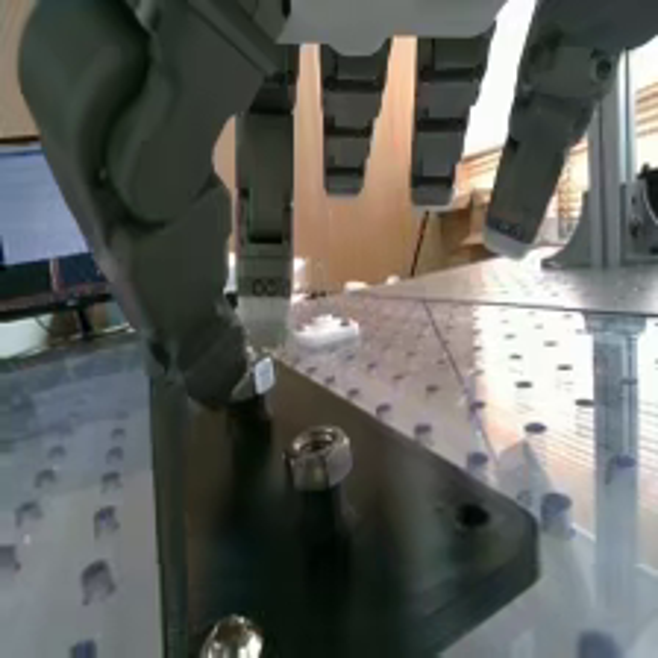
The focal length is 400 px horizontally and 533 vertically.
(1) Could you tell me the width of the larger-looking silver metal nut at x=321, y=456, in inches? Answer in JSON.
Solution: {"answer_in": 0.5}
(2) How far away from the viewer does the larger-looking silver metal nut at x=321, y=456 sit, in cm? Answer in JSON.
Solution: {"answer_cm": 8.1}
